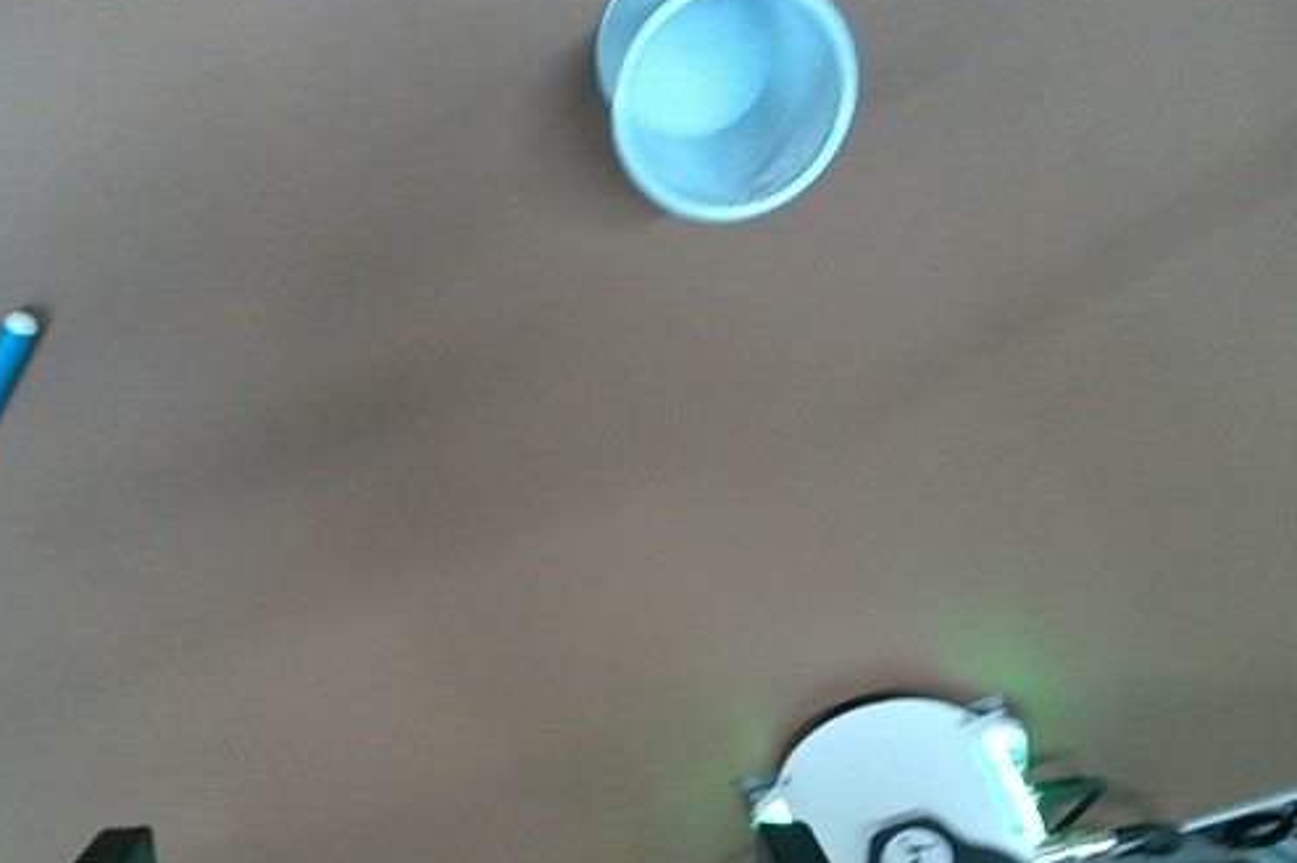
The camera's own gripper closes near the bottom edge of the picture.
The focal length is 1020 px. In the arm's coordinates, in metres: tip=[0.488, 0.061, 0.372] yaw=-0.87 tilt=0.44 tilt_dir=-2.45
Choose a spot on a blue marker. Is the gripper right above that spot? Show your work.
Blue marker: pixel (6, 359)
Where the gripper would land: (496, 176)
Error right in the image ~ -0.251 m
Error up in the image ~ -0.085 m
Image right, in the arm's axes = (cos(yaw), sin(yaw)) = (cos(-0.87), sin(-0.87)) = (0.645, -0.764)
Image up, in the arm's axes = (-sin(yaw), cos(yaw)) = (0.764, 0.645)
Move = error right * image right + error up * image up = -0.251 * (0.645, -0.764) + (-0.085) * (0.764, 0.645) = (-0.227, 0.137) m
Target = tip + move = (0.488, 0.061) + (-0.227, 0.137) = (0.261, 0.198) m
Length of the move = sqrt((-0.227)**2 + 0.137**2) = 0.265 m
Lined up (within 0.02 m)? 0.265 >= 0.02, so no
